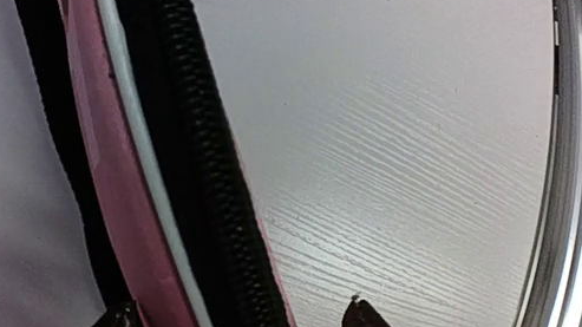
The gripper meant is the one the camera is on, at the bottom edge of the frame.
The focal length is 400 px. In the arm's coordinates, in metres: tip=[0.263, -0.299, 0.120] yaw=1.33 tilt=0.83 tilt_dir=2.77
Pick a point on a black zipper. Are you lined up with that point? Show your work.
Black zipper: pixel (188, 126)
Where the gripper would land if lowered vertically: (240, 324)
Gap right in the image: about -0.014 m
Gap up in the image: about 0.042 m
Image right, in the arm's axes = (cos(yaw), sin(yaw)) = (cos(1.33), sin(1.33)) = (0.238, 0.971)
Image up, in the arm's axes = (-sin(yaw), cos(yaw)) = (-0.971, 0.238)
Move = gap right * image right + gap up * image up = -0.014 * (0.238, 0.971) + 0.042 * (-0.971, 0.238) = (-0.044, -0.004) m
New position = tip + move = (0.263, -0.299) + (-0.044, -0.004) = (0.219, -0.303) m
Distance to move = sqrt((-0.044)^2 + (-0.004)^2) = 0.044 m
Lined up (within 0.02 m)? 0.044 >= 0.02, so no
